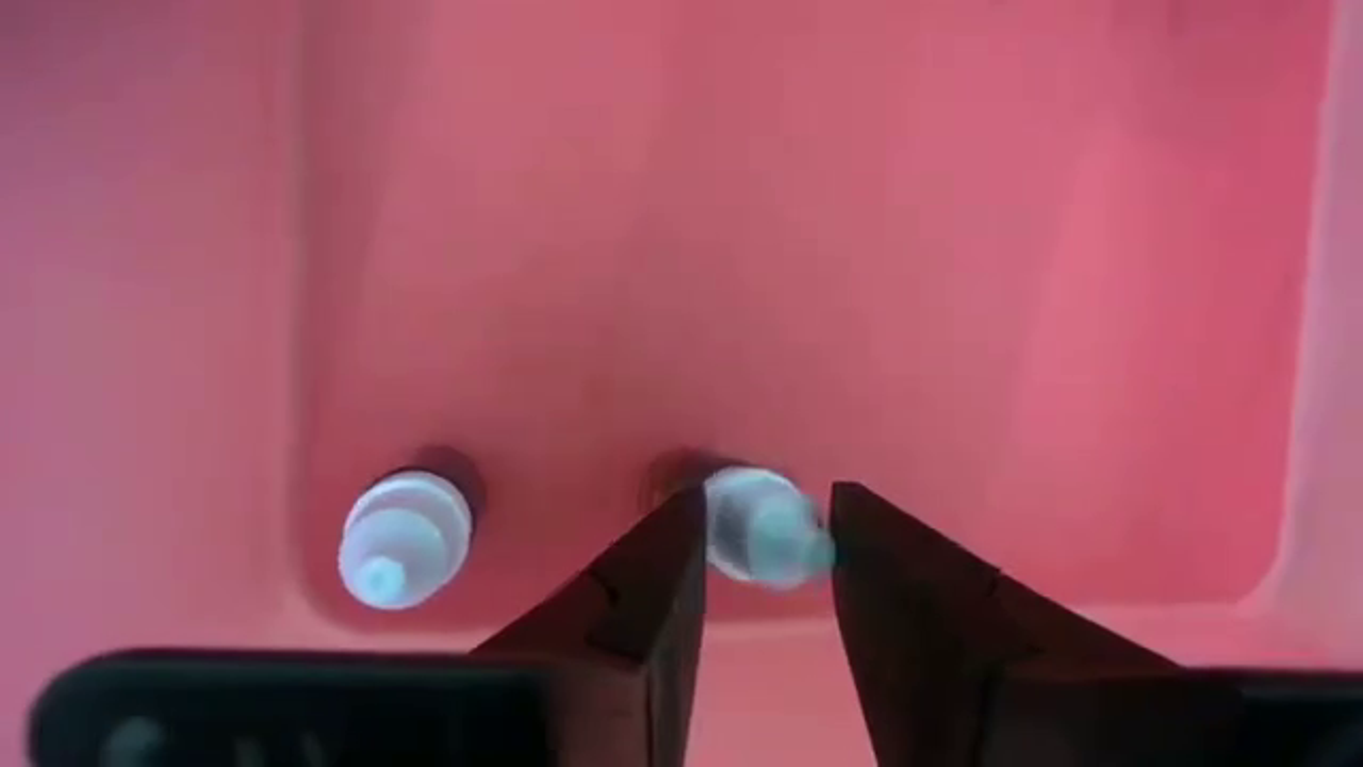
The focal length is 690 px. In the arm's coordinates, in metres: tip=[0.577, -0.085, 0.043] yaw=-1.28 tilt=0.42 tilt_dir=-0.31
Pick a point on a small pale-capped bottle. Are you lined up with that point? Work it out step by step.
Small pale-capped bottle: at (761, 525)
Going straight down, the gripper lands at: (751, 510)
Error right in the picture ≈ -0.003 m
Error up in the picture ≈ 0.000 m
Picture right, in the arm's axes = (cos(yaw), sin(yaw)) = (cos(-1.28), sin(-1.28)) = (0.287, -0.958)
Picture up, in the arm's axes = (-sin(yaw), cos(yaw)) = (0.958, 0.287)
Move = error right × picture right + error up × picture up = -0.003 × (0.287, -0.958) + 0.000 × (0.958, 0.287) = (-0.001, 0.003) m
Target = tip + move = (0.577, -0.085) + (-0.001, 0.003) = (0.576, -0.082) m
Length of the move = √((-0.001)² + 0.003²) = 0.003 m
Lined up (within 0.02 m)? 0.003 < 0.02, so yes
